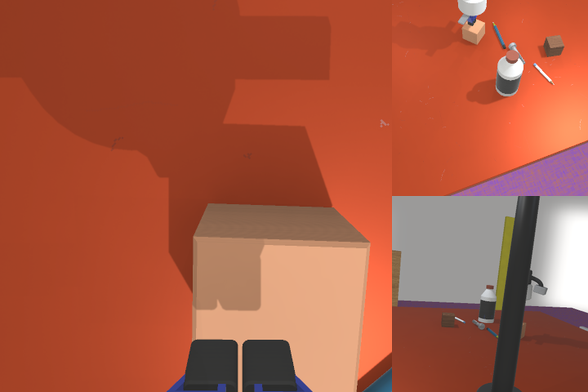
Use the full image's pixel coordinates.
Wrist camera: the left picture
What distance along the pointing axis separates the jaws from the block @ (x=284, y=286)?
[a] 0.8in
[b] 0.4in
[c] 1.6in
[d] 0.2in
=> a
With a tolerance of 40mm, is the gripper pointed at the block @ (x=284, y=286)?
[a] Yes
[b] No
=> a
